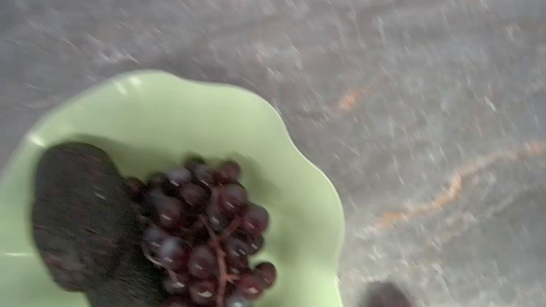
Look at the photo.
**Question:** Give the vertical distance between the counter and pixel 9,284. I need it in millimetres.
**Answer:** 55 millimeters

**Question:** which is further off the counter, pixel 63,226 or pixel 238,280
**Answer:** Pixel 63,226

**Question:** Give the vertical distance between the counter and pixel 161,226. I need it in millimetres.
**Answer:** 57 millimeters

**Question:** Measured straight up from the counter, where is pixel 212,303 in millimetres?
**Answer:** 58 millimeters

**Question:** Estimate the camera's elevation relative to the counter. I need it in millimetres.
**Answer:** 241 millimeters

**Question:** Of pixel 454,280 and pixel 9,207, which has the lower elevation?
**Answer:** Pixel 454,280

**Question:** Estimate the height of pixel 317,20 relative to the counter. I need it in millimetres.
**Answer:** 0 millimeters

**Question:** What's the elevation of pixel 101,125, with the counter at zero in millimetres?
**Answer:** 55 millimeters

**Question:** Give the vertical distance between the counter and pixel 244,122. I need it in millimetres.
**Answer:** 53 millimeters

